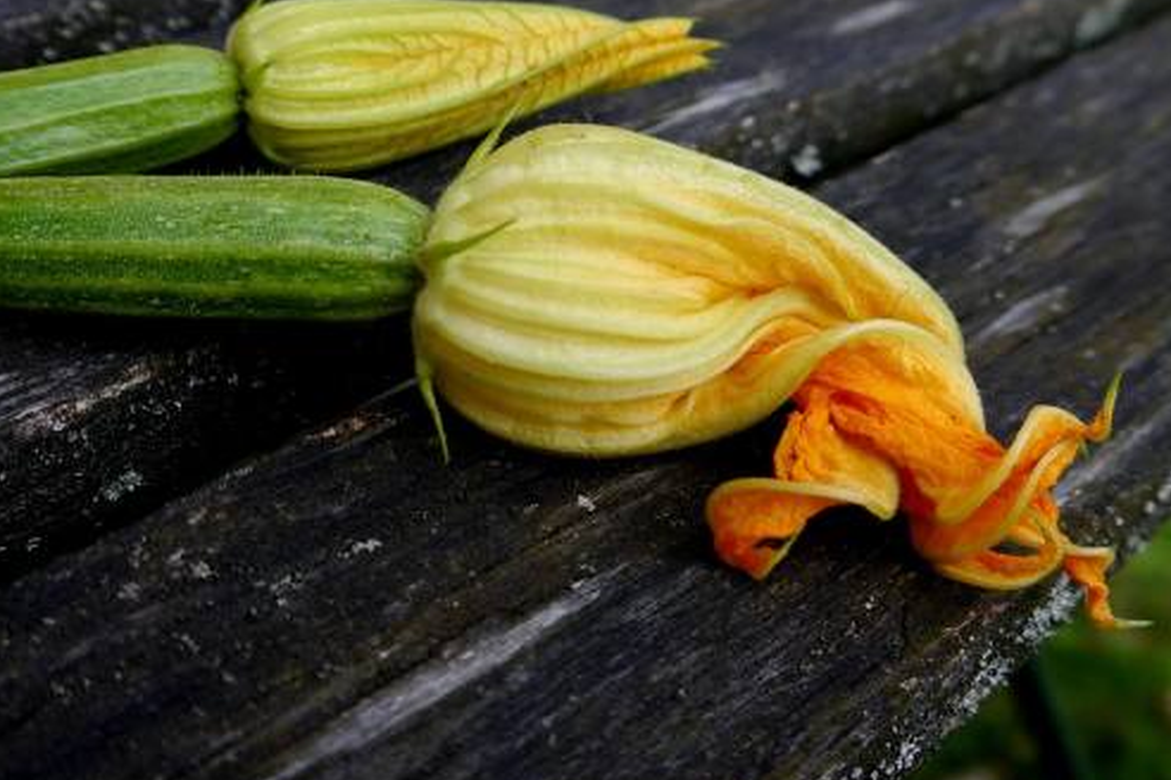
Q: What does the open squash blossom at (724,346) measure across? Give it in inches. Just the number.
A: 2.3
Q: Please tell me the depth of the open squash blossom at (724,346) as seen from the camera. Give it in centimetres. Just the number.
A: 34.7
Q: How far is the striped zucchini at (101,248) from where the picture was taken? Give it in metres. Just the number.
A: 0.363
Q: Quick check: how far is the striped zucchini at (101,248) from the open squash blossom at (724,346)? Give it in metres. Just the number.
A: 0.105
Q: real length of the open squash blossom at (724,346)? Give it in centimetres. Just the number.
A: 12.2
